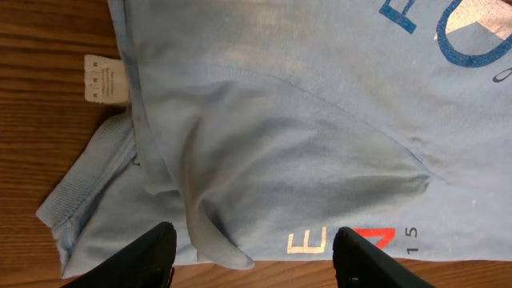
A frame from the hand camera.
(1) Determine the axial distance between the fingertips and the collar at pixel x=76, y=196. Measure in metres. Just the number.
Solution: 0.063
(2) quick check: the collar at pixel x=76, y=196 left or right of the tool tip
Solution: left
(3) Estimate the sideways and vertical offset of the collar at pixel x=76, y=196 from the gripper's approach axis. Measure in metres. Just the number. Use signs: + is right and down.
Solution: -0.116, 0.031
